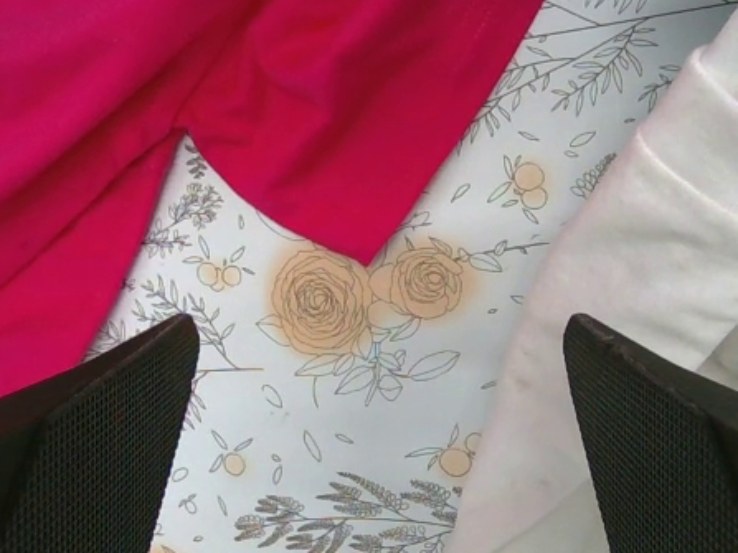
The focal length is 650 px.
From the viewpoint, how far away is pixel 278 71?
223mm

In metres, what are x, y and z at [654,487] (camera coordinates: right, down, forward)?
(0.044, 0.032, 0.100)

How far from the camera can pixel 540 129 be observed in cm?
22.0

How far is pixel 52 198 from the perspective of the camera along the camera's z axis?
26.0cm

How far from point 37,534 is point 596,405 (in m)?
0.097

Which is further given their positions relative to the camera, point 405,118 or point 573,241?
point 405,118

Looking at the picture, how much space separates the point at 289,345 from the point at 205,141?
0.085 metres

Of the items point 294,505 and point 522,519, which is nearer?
point 522,519

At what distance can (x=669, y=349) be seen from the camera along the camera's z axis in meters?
0.168

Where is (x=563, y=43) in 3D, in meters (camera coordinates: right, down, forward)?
(0.066, -0.079, 0.215)

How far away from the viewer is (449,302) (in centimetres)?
23.4

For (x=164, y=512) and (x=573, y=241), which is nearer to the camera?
(x=573, y=241)

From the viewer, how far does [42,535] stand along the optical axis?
0.282ft

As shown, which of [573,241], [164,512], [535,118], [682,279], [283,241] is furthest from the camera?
[164,512]

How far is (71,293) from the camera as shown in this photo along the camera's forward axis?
0.896 feet

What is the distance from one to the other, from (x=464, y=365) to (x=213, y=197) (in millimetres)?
116

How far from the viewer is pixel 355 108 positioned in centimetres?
22.6

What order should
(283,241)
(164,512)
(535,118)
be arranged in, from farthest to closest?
(164,512) > (283,241) > (535,118)

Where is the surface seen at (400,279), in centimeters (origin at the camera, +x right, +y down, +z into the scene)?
(1.2, 0.1, 23.8)

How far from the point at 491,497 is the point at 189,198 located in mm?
158

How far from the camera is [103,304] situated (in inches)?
10.64

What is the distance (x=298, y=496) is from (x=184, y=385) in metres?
0.132

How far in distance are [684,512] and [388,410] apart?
0.523ft
